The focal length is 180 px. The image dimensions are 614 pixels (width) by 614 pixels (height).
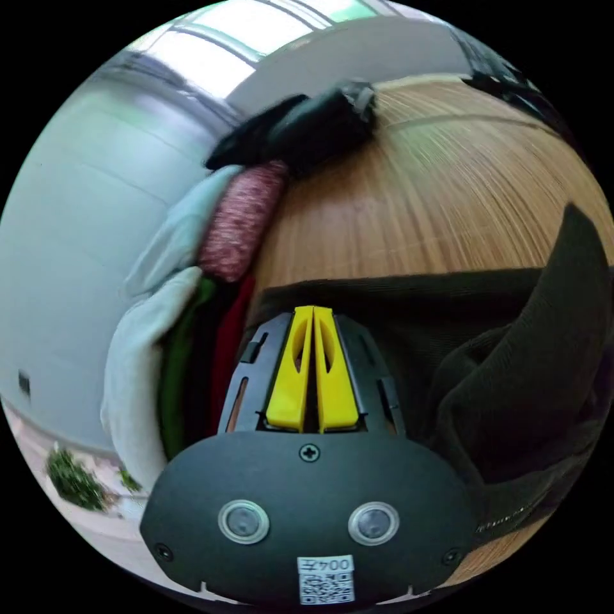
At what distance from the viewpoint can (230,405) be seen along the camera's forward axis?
0.065m

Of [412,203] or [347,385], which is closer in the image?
[347,385]

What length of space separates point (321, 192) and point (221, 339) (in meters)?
0.350

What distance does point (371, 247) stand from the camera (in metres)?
0.226

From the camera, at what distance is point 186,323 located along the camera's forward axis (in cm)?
22.0

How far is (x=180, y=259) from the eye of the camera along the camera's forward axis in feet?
0.805

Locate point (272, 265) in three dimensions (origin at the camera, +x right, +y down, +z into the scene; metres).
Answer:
(-0.074, -0.095, 0.344)

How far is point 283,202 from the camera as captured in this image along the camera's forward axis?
0.407 m

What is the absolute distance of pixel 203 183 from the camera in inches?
12.97

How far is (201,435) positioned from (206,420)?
0.025 m

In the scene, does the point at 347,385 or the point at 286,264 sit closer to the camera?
the point at 347,385

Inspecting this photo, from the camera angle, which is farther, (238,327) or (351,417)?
(238,327)

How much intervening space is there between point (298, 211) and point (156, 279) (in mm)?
331

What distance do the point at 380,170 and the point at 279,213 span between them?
0.816 ft

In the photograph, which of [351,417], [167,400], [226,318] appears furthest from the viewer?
[226,318]

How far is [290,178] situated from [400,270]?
0.423 metres

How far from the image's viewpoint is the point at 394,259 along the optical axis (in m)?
0.203

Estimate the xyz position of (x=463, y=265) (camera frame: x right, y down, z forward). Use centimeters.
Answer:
(16.7, -5.2, 15.1)

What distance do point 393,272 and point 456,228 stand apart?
10.3cm

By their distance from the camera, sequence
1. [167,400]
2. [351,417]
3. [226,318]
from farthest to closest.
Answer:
[226,318], [167,400], [351,417]

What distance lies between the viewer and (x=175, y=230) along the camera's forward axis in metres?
0.253

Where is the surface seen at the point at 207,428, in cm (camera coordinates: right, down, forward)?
(-16.1, 18.1, 22.2)

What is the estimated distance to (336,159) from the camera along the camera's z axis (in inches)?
13.41
